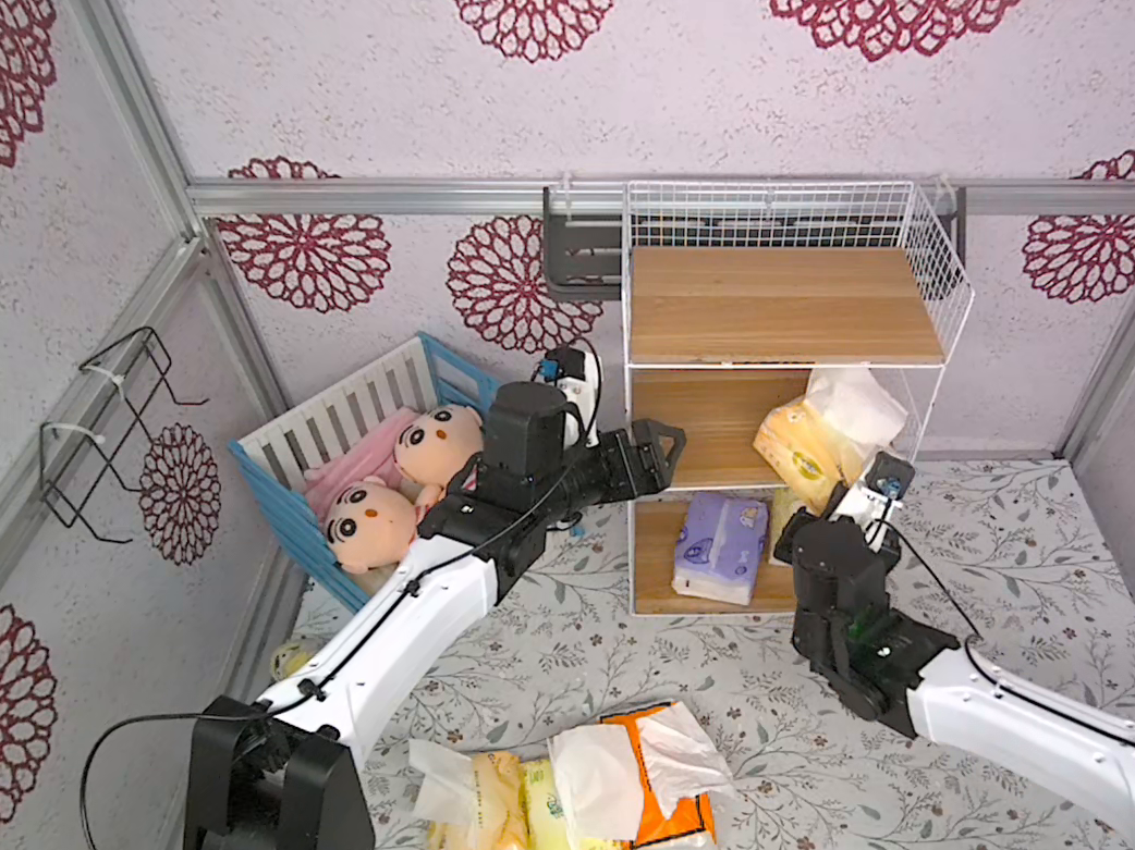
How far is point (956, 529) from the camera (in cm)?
115.7
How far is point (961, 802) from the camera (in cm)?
89.9
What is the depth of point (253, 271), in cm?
103.8
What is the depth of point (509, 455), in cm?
62.8
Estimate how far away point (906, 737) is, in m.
0.622
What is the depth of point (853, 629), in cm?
62.9
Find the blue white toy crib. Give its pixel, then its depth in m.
(281, 454), 1.006 m
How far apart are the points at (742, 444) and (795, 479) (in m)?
0.084
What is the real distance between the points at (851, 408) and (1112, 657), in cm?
51.1
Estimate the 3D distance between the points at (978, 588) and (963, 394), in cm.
30.7
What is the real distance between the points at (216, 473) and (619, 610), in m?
0.555
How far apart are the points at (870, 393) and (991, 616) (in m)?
0.411
